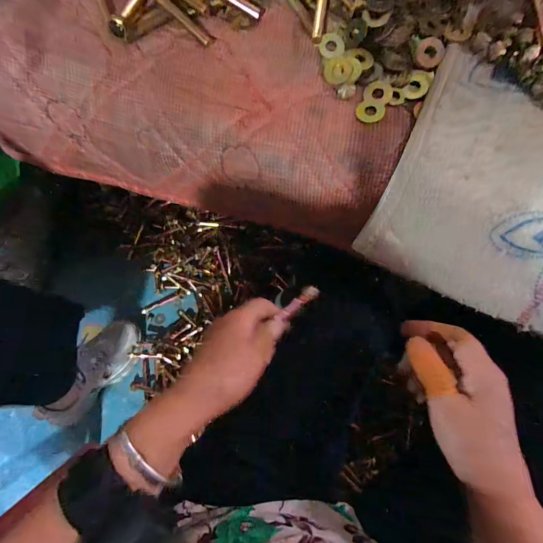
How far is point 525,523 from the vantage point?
0.208 meters

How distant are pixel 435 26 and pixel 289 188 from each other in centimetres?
19.7

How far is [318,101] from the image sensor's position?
0.288 meters

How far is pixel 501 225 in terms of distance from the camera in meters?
0.260

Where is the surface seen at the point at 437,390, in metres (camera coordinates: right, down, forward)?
(0.125, 0.090, 0.243)

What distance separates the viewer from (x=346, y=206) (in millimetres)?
301

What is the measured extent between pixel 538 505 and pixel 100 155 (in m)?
0.485

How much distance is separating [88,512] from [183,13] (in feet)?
1.340

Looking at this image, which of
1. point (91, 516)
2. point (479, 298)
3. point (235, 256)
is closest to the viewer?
point (91, 516)

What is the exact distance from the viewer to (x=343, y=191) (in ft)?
0.958

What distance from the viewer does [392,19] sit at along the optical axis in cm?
29.3

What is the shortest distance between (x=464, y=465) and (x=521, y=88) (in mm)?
310

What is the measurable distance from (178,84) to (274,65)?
0.091m

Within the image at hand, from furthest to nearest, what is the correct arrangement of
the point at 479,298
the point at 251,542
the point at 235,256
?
the point at 235,256 → the point at 479,298 → the point at 251,542

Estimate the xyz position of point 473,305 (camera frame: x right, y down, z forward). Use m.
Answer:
(0.178, 0.030, 0.284)

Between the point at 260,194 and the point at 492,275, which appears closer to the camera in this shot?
the point at 492,275

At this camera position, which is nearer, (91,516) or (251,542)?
(91,516)

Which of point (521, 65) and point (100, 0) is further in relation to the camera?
point (100, 0)

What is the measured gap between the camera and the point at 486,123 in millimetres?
275

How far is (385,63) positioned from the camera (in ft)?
0.962

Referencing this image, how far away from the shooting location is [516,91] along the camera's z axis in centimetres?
27.9

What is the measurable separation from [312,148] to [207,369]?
0.205 meters

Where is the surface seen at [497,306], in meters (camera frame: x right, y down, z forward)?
(0.196, 0.030, 0.279)
